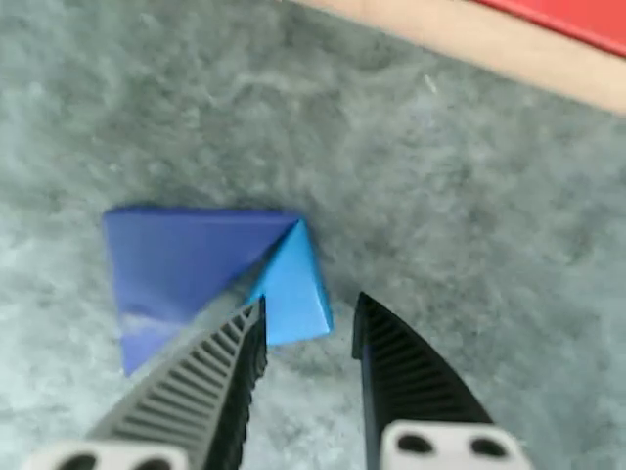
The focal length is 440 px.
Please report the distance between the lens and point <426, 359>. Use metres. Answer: Estimated at 0.094 m.
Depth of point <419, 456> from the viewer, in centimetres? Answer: Estimated at 7.0 cm.
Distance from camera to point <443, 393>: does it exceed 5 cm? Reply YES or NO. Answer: YES
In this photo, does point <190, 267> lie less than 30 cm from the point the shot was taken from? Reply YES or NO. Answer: YES
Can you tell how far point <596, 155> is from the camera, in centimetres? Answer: Depth: 10.8 cm.
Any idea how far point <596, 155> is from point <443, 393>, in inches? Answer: About 2.8 in, straight-line.
